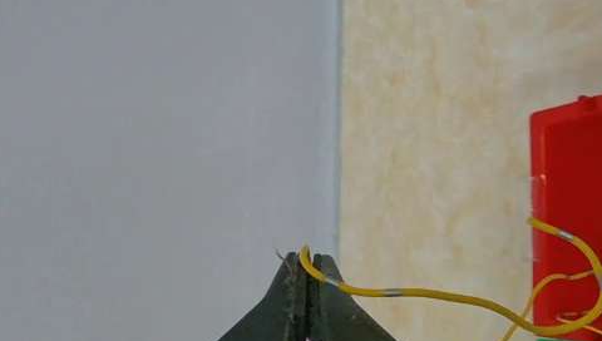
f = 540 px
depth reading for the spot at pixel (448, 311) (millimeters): 426
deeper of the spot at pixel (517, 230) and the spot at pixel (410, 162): spot at pixel (410, 162)
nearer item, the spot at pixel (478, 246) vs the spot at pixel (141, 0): spot at pixel (478, 246)
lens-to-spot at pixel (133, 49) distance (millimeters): 507
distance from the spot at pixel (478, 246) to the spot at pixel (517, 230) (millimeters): 37
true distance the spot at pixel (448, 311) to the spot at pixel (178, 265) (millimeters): 246
